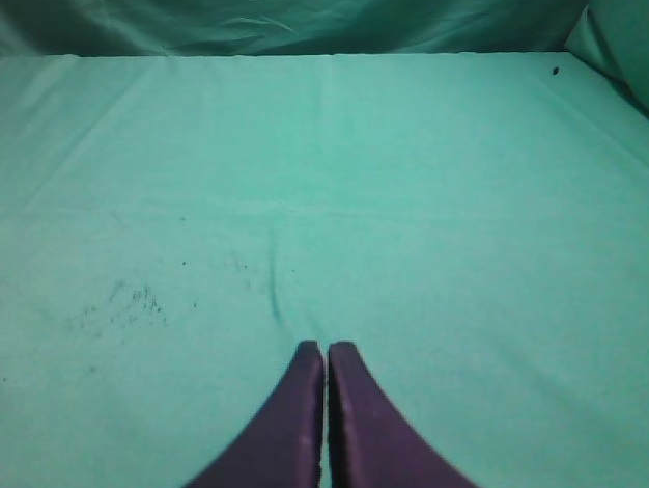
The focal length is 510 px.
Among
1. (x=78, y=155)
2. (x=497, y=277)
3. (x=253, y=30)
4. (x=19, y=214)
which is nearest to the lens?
(x=497, y=277)

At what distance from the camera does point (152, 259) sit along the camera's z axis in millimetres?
365

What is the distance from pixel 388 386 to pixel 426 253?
0.114 metres

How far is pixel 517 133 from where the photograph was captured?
489mm

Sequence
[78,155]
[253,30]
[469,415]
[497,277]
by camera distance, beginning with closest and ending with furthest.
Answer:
[469,415], [497,277], [78,155], [253,30]

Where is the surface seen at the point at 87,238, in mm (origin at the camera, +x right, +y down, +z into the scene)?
(-178, -4, 386)

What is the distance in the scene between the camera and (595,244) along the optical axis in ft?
1.184

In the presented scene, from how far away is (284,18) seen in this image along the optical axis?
2.237 ft

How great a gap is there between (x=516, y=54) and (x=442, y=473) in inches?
26.56

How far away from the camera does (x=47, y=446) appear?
258 millimetres

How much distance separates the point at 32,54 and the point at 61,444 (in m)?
0.657

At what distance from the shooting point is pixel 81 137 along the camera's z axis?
1.691 ft

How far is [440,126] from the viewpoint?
1.663ft

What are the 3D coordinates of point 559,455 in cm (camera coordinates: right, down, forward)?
(11.0, 9.9, 24.4)

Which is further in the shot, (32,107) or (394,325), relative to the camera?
(32,107)

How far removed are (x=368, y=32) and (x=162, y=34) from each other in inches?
11.44

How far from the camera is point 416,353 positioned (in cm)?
29.2

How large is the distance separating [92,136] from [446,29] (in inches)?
18.03

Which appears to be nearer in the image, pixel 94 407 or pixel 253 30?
pixel 94 407

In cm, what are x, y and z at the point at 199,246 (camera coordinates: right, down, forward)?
(-9.2, 0.2, 37.4)

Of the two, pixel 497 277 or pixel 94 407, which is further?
pixel 497 277

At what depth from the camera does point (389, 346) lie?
0.974 ft

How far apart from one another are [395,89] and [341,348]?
20.15 inches
